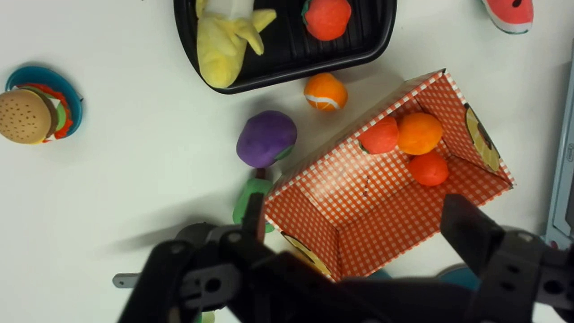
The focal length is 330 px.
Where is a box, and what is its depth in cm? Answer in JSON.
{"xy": [359, 180], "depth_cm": 49.3}
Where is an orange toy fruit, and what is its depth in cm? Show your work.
Location: (420, 133)
Opposite edges: (399, 134), (443, 133)
Span in the image = sqrt((443 - 399)^2 + (134 - 133)^2) = 44 px
True span ≈ 5.5 cm
Distance = focal length * true span / span in the image = 330 * 5.5 / 44 = 41.2 cm
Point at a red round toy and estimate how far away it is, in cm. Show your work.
Location: (428, 168)
Opposite edges: (423, 154), (433, 185)
Span in the image = sqrt((433 - 423)^2 + (185 - 154)^2) = 33 px
True span ≈ 4.5 cm
Distance = focal length * true span / span in the image = 330 * 4.5 / 33 = 45.0 cm
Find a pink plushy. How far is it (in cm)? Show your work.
Location: (379, 134)
Opposite edges: (365, 149), (398, 127)
Span in the image = sqrt((398 - 365)^2 + (149 - 127)^2) = 40 px
True span ≈ 4.8 cm
Distance = focal length * true span / span in the image = 330 * 4.8 / 40 = 39.6 cm
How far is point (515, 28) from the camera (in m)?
0.370
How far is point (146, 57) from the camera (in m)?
0.429
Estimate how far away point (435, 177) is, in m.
0.437
